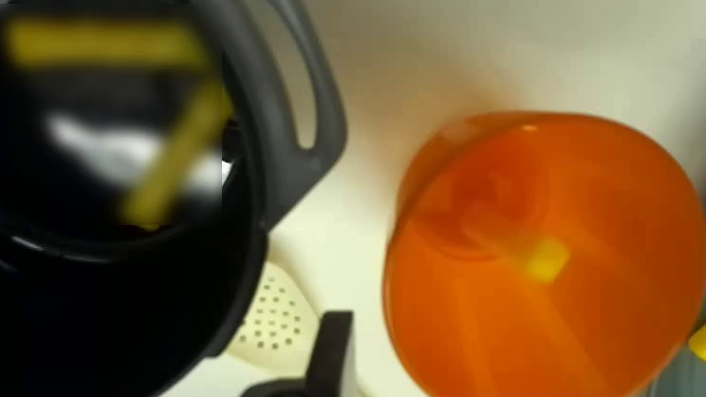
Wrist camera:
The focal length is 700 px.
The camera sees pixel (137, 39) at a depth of 205 mm.
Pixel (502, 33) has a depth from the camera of 216 mm.
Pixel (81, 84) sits 209 mm from the camera.
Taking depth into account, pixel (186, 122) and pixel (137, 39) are 26 mm apart.
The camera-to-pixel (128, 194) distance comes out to 218 mm.
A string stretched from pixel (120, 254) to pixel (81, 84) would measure 51 mm.
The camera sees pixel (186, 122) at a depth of 211 mm.
